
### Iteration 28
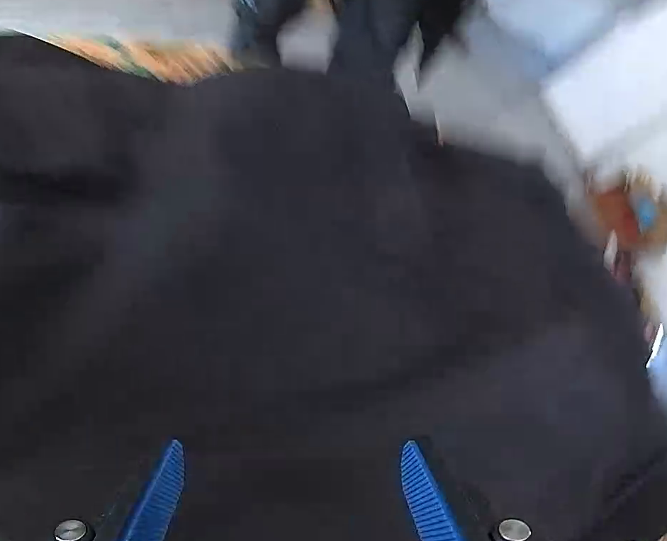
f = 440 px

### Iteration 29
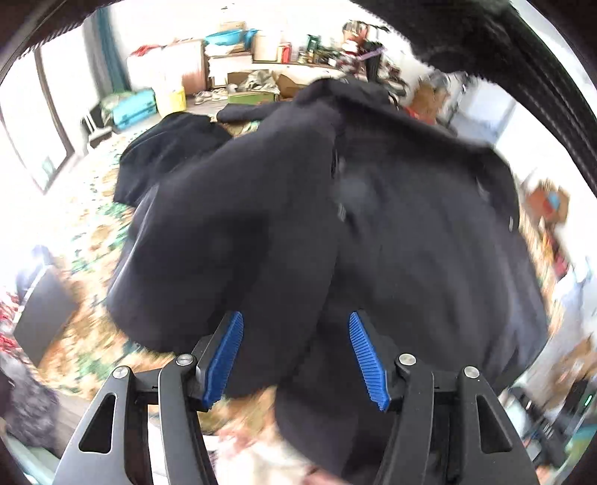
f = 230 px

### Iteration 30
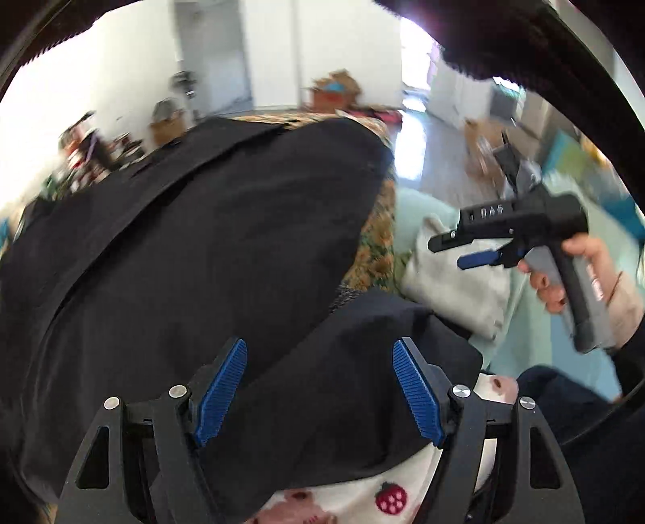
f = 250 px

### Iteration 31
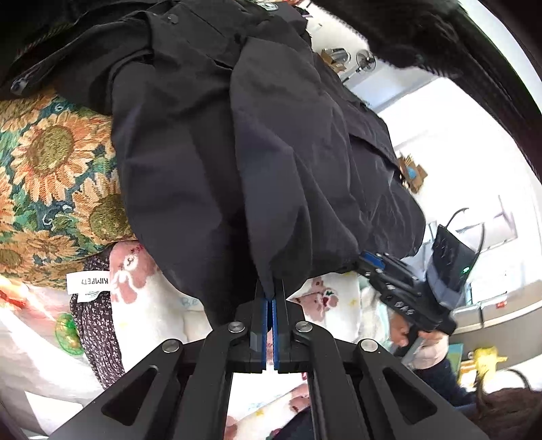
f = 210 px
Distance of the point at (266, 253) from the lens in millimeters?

107 mm.

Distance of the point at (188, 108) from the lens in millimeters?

122 mm.

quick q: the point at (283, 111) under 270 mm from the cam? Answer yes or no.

Yes.

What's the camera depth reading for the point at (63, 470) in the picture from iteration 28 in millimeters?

158 mm.

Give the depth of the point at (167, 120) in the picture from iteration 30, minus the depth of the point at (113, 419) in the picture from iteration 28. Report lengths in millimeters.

1898 mm.

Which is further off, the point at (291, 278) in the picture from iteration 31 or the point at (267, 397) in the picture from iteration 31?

The point at (267, 397) in the picture from iteration 31.

